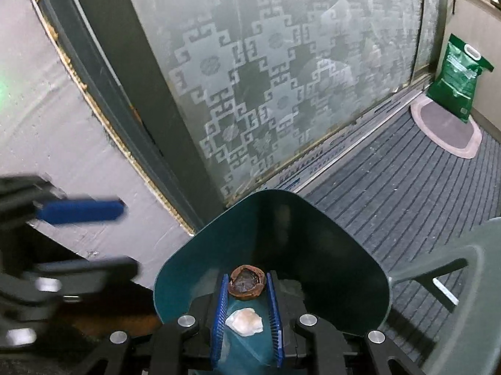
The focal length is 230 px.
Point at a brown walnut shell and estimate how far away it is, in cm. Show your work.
Pixel: (247, 281)
Opposite edges: (243, 300), (251, 265)
Size in the image = √((251 − 243)² + (300 − 265)²) = 36 px
Real size ≈ 2.0 cm
Distance = focal length × real size / size in the image = 230 × 2.0 / 36 = 12.8 cm
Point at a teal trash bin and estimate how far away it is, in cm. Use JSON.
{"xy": [335, 265], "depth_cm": 30.1}
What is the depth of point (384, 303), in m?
0.199
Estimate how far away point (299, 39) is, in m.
0.264
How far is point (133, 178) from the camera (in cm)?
23.3
